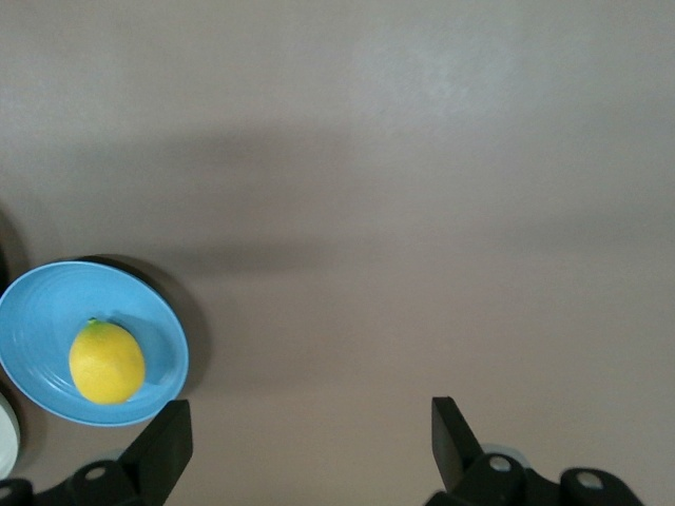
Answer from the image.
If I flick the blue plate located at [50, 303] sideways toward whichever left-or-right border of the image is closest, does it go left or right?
left

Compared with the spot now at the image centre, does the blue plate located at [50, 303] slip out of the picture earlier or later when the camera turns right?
earlier

